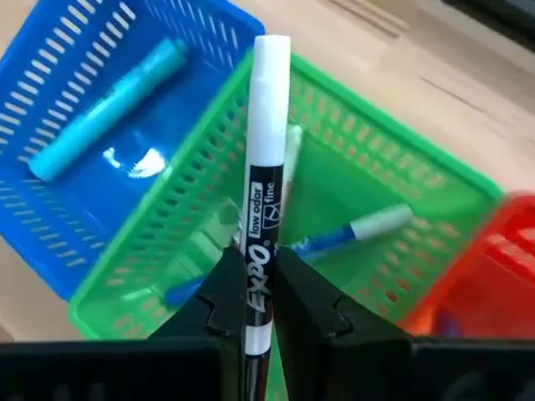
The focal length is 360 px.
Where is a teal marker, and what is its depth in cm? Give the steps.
Position in the image: (104, 106)
Edge pixels: (35, 176), (183, 42)
Apparent size = sqrt((183 - 35)**2 + (176 - 42)**2) = 200 px
Physical size ~ 12.1 cm
Distance from the camera = focal length * physical size / apparent size = 360 * 12.1 / 200 = 21.8 cm
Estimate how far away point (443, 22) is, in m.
0.187
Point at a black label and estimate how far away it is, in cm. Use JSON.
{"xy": [263, 172], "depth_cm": 8.6}
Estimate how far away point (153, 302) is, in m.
0.201
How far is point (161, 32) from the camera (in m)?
0.222
